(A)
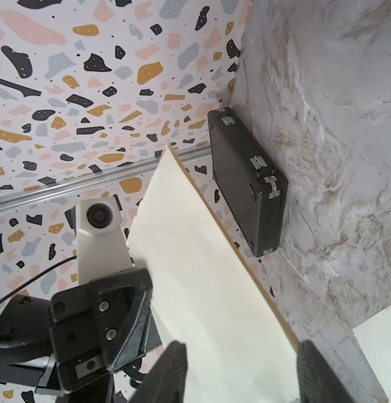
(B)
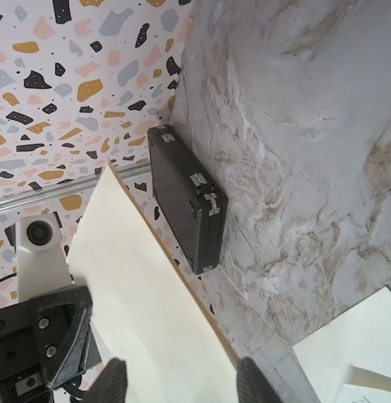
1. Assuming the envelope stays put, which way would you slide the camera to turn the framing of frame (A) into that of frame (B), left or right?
right
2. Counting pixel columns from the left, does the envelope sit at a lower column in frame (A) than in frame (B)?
no
